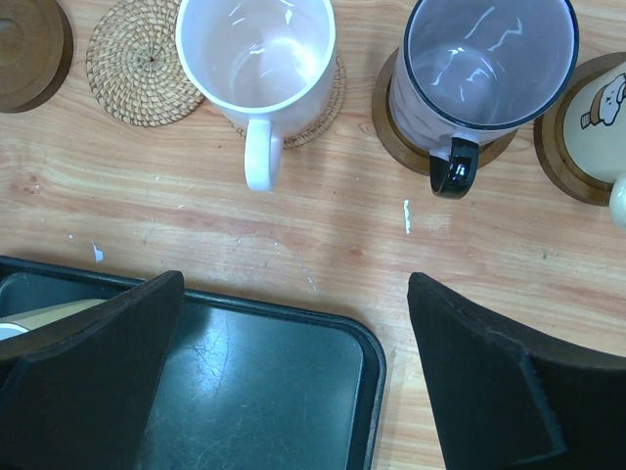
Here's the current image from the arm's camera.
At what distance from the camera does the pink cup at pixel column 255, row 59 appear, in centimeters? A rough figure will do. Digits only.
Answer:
29
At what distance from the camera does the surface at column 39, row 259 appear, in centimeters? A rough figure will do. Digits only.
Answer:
32
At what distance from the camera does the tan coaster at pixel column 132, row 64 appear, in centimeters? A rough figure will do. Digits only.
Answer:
30
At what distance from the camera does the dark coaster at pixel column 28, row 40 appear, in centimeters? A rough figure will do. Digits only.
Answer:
31
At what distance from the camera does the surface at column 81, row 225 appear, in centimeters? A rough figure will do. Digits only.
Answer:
31
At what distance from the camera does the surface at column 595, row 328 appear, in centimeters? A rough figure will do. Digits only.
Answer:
28
